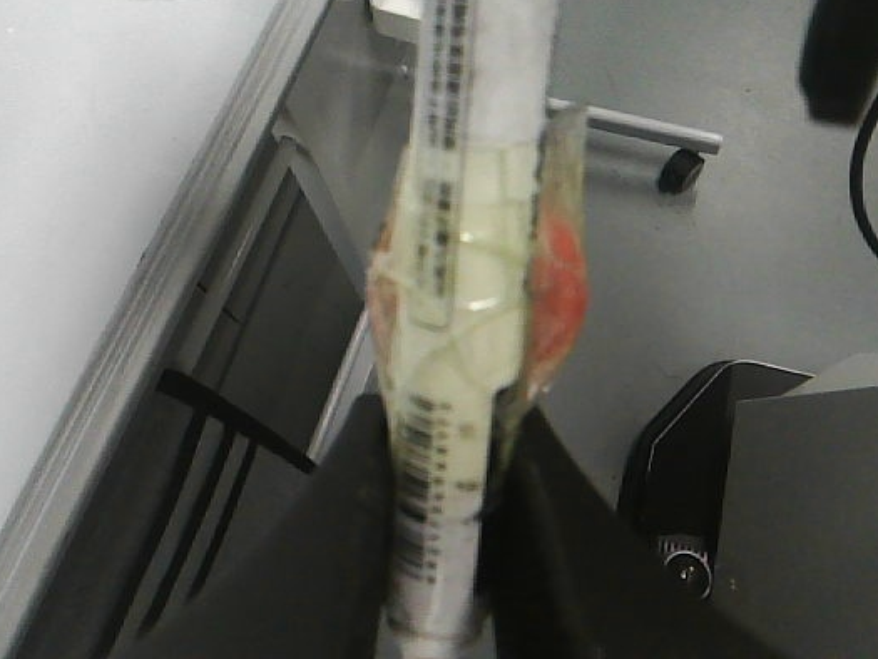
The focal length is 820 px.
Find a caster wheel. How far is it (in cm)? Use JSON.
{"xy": [681, 164], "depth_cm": 117.3}
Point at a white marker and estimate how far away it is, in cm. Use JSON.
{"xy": [472, 191], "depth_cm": 8.7}
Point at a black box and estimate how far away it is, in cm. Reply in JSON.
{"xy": [848, 510], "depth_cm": 61.8}
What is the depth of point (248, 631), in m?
0.063
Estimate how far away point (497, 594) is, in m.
0.099
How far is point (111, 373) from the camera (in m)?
0.272
